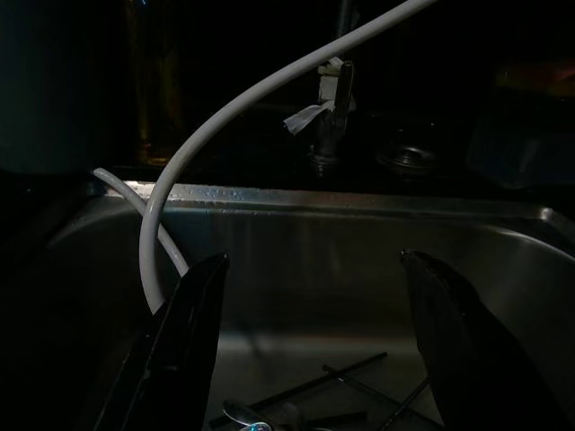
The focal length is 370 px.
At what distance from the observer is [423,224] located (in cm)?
40.4

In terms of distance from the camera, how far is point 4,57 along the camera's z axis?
0.289 m

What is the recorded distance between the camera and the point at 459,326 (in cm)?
7.6

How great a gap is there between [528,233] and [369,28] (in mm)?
294

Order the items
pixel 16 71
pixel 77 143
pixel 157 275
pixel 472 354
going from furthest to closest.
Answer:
pixel 77 143 → pixel 16 71 → pixel 157 275 → pixel 472 354

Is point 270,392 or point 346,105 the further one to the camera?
point 270,392

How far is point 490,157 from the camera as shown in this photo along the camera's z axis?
432 mm

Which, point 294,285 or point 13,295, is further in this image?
point 294,285

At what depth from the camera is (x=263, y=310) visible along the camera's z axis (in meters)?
0.452

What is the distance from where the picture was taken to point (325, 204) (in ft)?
1.325

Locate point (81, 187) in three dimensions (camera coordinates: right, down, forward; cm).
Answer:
(-21.3, -2.5, 37.2)

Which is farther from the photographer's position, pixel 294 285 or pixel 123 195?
pixel 294 285

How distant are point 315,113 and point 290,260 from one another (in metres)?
0.168

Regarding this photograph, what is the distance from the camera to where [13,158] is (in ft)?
1.091

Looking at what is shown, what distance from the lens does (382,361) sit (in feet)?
1.530

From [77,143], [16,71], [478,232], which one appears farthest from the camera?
[478,232]

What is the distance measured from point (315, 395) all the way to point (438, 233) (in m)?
0.239

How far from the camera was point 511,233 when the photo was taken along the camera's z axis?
40.2 cm

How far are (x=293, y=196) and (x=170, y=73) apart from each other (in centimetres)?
18.0

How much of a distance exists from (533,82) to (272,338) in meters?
0.423

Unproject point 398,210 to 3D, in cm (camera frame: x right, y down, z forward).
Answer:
(12.6, -0.1, 40.7)

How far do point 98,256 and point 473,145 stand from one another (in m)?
0.450

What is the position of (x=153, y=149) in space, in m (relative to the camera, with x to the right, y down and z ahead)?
(-0.150, -0.070, 0.404)
